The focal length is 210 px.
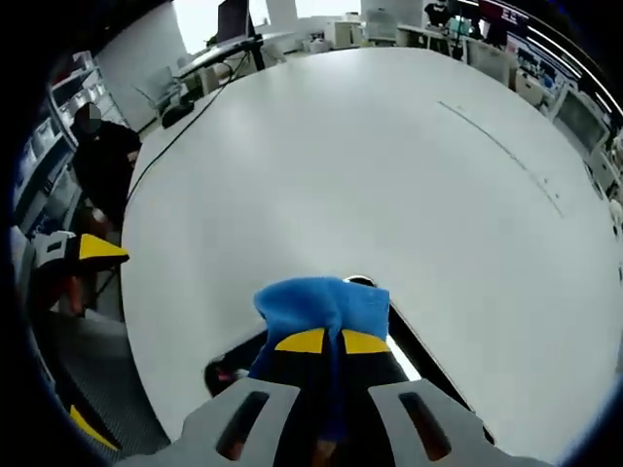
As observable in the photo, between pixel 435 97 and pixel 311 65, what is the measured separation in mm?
333

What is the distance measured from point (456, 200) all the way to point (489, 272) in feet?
0.256

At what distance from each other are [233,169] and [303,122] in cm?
11.6

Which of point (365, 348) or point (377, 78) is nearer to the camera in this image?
point (365, 348)

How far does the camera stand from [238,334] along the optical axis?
0.138m

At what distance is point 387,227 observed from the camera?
0.551ft

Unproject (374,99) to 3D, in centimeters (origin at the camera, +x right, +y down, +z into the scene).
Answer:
(8.0, -22.3, 27.3)

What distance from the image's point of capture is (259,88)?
353 millimetres

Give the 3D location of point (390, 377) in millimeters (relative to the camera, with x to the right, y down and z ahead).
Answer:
(25, 52, 62)

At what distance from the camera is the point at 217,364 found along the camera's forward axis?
12.2 cm

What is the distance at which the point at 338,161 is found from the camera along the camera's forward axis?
20.9 centimetres

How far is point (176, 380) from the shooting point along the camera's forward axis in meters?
0.117

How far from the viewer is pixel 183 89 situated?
154.9cm

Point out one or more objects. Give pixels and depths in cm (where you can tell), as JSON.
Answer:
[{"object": "mirror", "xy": [414, 354]}, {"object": "blue cleaning cloth", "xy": [324, 306], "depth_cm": 11.9}]

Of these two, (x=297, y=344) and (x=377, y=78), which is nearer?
(x=297, y=344)

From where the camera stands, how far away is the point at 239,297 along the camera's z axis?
0.498 feet

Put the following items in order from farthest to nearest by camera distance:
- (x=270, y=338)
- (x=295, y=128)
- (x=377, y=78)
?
(x=377, y=78), (x=295, y=128), (x=270, y=338)

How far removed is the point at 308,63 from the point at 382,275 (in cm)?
58.2
